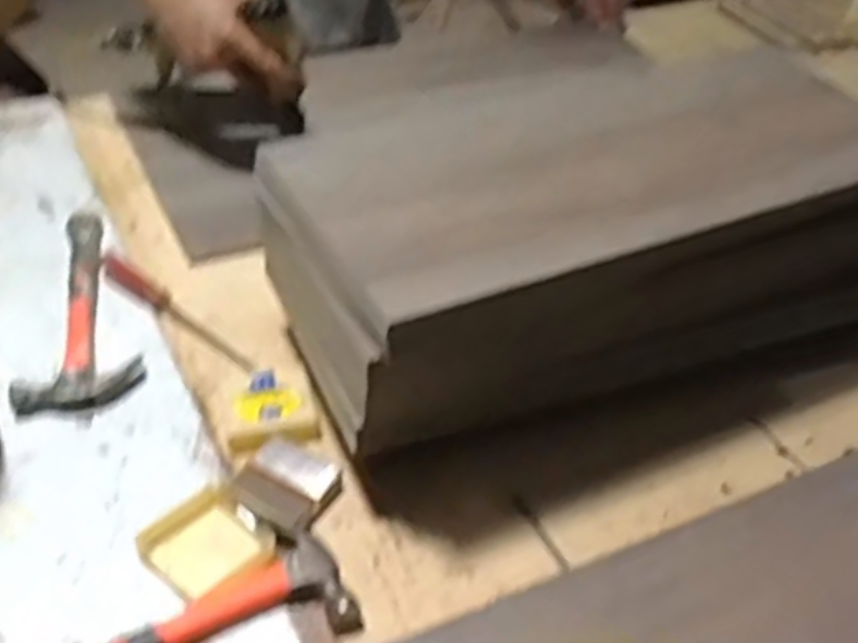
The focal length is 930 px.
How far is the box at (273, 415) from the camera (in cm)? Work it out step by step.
Edge pixels: (229, 414), (318, 414)
True span across the line of sight ≈ 7.3 cm
Apparent span = 318 - 229 = 89 px
Depth = focal length · true span / apparent span = 930 · 7.3 / 89 = 76.3 cm
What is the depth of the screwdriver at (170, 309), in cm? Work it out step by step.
Edge pixels: (103, 259), (253, 372)
True span across the line of sight ≈ 16.8 cm
Apparent span = √((253 - 103)² + (372 - 259)²) = 188 px
Depth = focal length · true span / apparent span = 930 · 16.8 / 188 = 83.1 cm
